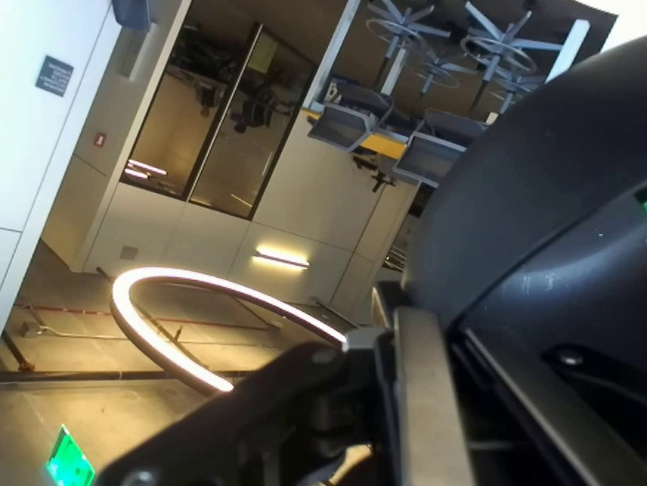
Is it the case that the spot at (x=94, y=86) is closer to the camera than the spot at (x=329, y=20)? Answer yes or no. Yes.
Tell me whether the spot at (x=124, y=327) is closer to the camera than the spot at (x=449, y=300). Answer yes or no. No.
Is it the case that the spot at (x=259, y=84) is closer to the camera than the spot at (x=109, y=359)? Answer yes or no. No.
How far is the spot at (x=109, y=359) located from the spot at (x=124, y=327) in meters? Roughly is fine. From the spot at (x=109, y=359) to the spot at (x=124, y=327) it is 0.8 m.
